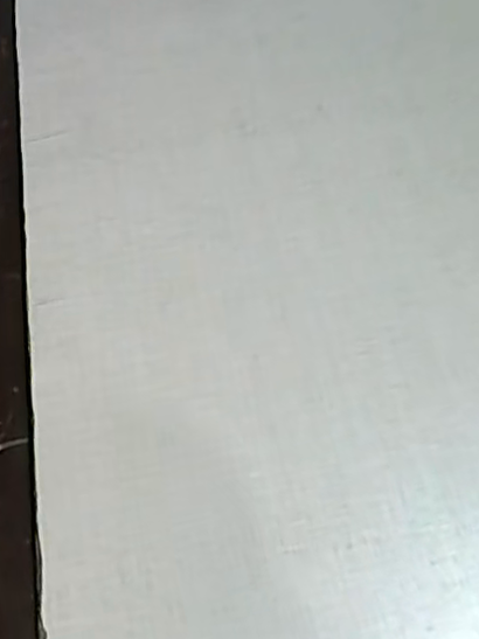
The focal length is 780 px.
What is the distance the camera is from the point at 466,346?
0.281 m

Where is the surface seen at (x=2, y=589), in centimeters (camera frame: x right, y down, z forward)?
(-7.3, 8.2, 24.4)

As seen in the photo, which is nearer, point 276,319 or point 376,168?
point 276,319

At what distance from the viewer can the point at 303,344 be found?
0.281m

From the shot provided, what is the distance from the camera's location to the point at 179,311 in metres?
0.285

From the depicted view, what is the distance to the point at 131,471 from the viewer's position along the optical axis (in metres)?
0.257

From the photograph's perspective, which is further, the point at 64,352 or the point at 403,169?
the point at 403,169

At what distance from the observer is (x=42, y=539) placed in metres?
0.245

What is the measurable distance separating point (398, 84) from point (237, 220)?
102 mm

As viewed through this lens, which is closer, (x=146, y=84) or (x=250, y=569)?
(x=250, y=569)

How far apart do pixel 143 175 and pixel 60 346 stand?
8.1 centimetres

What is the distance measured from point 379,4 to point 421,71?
0.155 ft

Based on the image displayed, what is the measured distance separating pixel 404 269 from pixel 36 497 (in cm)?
15.3

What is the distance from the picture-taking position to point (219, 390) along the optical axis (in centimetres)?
27.2

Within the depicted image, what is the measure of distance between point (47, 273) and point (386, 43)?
18.9cm

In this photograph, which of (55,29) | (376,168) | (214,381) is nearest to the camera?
(214,381)

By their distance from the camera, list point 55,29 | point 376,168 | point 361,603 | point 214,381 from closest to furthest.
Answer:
point 361,603 < point 214,381 < point 376,168 < point 55,29

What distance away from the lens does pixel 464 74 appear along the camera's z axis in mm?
344

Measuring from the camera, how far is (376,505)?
0.835ft

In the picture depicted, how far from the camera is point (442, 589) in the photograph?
24.4 cm

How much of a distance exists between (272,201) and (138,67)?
0.095 meters

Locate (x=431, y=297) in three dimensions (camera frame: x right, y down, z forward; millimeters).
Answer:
(69, -9, 290)

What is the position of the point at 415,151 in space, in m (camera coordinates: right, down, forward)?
(0.072, -0.070, 0.323)
